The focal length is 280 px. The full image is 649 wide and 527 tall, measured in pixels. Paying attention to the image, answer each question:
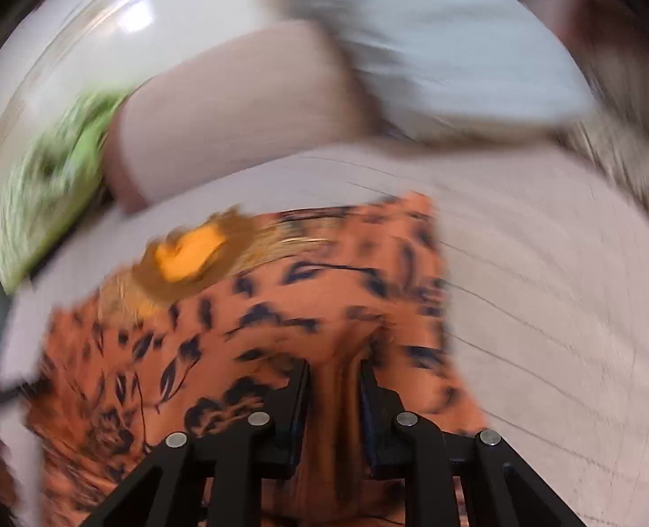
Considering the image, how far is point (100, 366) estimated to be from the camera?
174mm

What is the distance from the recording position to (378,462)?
0.060 metres

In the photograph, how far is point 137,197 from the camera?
41.4 centimetres

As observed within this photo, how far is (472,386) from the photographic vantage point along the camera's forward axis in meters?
0.132

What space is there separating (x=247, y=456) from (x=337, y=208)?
0.214 meters

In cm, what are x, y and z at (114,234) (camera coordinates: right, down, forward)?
(-37.4, -6.4, 38.6)

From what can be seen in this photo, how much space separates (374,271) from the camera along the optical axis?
170 mm

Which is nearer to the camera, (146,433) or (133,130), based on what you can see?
(146,433)

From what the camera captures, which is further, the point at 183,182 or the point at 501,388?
the point at 183,182

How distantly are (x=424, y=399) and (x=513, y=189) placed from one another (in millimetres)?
239

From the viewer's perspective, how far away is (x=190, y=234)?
0.868 feet

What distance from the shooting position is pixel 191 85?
1.112 feet

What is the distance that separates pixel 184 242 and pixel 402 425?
0.264m

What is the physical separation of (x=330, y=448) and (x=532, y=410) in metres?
0.121

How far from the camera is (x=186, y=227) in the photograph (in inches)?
12.44

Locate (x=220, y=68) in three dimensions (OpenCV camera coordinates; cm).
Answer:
(-16.2, -31.4, 33.2)

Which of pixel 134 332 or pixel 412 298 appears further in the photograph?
pixel 134 332
